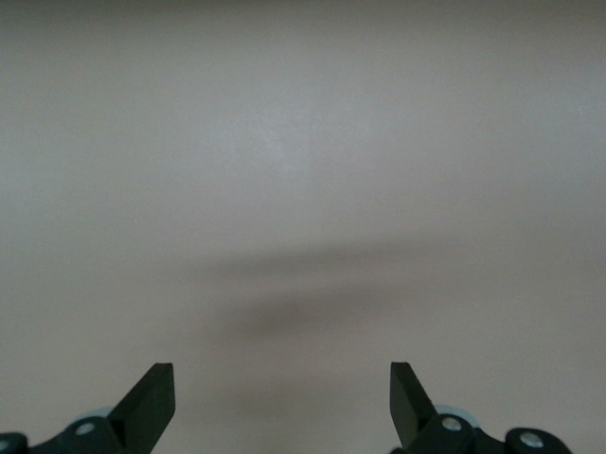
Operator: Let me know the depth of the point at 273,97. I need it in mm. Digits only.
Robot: 534
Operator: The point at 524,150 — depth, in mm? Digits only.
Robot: 552
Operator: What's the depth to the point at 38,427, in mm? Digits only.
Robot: 584
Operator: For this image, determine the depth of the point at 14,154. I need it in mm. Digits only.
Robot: 533
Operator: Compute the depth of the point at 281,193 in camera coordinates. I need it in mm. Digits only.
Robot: 550
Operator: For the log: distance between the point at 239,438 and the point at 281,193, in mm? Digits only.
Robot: 404
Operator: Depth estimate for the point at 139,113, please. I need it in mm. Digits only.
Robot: 531
